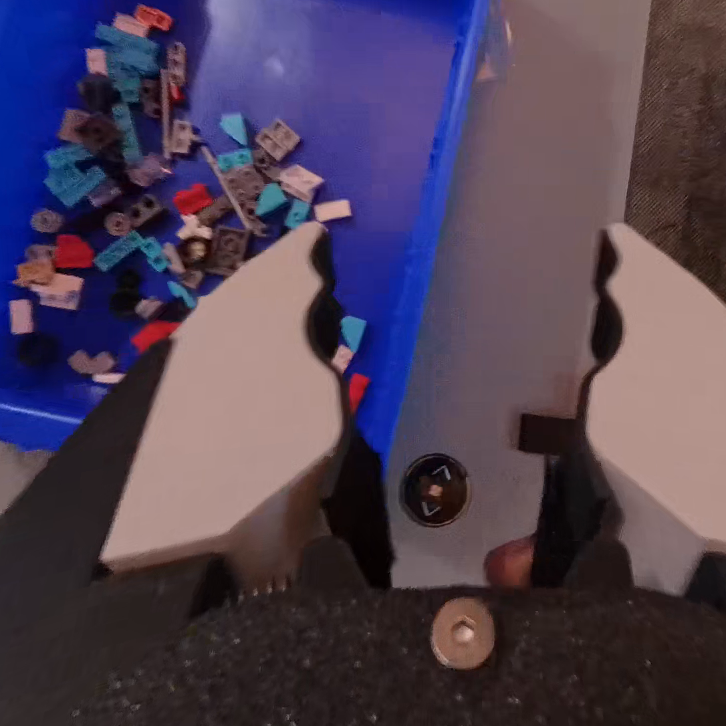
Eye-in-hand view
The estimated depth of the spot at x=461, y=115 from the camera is 16.5 centimetres.
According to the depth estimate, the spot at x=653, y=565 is 6.8 centimetres from the camera.
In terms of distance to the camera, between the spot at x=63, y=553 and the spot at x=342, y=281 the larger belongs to the spot at x=342, y=281.
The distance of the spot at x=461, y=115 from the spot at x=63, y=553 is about 15.2 centimetres.
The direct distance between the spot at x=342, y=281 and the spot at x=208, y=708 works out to 23.2 centimetres.
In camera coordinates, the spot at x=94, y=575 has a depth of 7.0 centimetres.
